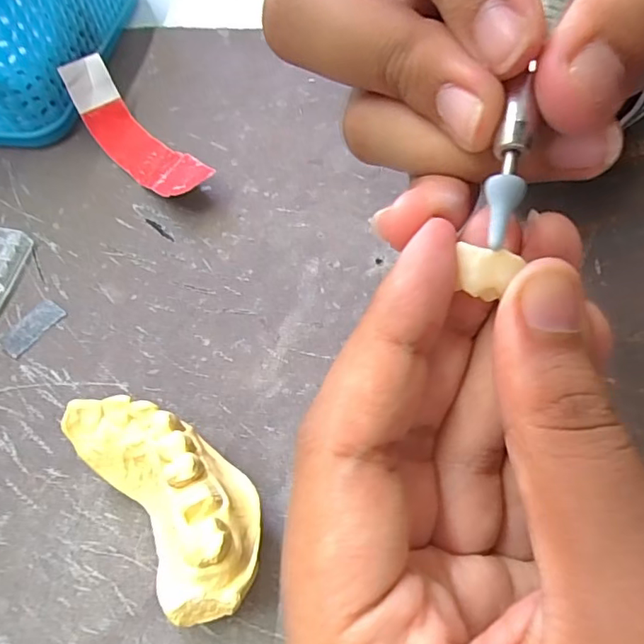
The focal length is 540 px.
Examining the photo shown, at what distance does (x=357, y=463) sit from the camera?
0.081 metres

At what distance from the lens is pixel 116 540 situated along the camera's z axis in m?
0.159

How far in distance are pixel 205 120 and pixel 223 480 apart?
165 mm

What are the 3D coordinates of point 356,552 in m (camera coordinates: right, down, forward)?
(0.005, 0.033, 0.076)

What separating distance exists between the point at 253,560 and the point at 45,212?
0.537 feet

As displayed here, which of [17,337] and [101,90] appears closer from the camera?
[17,337]

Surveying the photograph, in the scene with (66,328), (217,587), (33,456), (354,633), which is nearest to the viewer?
(354,633)

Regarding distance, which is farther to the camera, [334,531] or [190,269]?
[190,269]

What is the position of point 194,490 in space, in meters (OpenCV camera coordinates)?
(-0.033, 0.044, 0.141)

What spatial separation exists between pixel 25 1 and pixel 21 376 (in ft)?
0.465

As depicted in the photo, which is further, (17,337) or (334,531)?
(17,337)

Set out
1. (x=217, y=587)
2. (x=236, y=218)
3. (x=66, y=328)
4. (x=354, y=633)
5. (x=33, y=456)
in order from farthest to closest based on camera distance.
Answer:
(x=236, y=218), (x=66, y=328), (x=33, y=456), (x=217, y=587), (x=354, y=633)

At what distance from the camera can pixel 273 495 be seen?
163 mm

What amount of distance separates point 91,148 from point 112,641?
19.1 centimetres

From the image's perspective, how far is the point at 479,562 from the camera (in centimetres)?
9.7

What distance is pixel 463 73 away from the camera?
0.092m

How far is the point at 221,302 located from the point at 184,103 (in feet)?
0.357

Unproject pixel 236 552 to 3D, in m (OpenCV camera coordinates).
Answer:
(-0.022, 0.060, 0.139)

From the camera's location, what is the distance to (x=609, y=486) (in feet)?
0.243

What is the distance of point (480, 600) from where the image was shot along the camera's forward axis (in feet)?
0.303

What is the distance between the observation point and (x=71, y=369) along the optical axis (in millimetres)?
186

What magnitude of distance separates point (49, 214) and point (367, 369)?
18.7cm

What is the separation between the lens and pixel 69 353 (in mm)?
189
